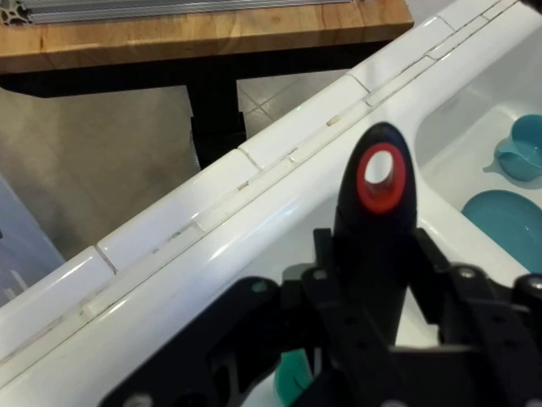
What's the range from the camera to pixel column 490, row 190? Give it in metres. 0.566 metres
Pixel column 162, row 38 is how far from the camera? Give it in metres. 0.567 metres
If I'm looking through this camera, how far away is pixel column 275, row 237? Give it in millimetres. 377 millimetres
